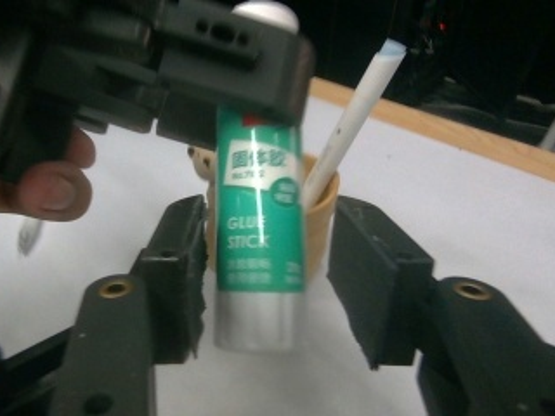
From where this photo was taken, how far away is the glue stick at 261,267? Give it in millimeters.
Roughly 76 mm from the viewpoint.
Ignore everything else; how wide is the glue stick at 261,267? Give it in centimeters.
roughly 1.8 cm
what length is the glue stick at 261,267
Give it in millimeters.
close to 48 mm
